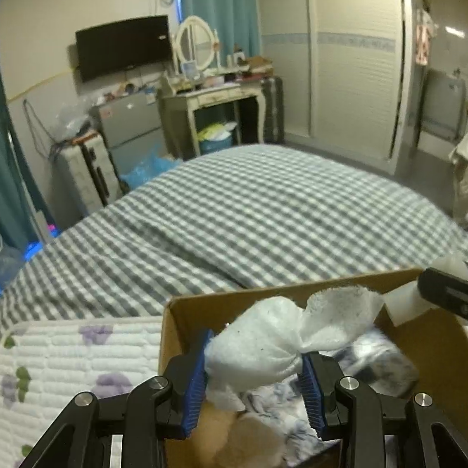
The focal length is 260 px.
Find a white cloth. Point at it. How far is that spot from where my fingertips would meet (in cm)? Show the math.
Where the fingertips would meet: at (250, 337), depth: about 13.1 cm
White cloth: at (259, 350), depth: about 8.8 cm
Forward = object depth - fingertip depth = 8.8 - 13.1 = -4.3 cm
Right of the fingertips: about 0.3 cm
Down from the fingertips: about -0.7 cm
Total distance = sqrt(forward^2 + right^2 + down^2) = sqrt((-4.3)^2 + 0.3^2 + (-0.7)^2) = 4.4 cm
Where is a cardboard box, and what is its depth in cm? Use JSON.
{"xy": [434, 340], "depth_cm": 17.2}
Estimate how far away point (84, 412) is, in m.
0.057
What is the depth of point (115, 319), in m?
0.251
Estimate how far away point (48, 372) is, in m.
0.197
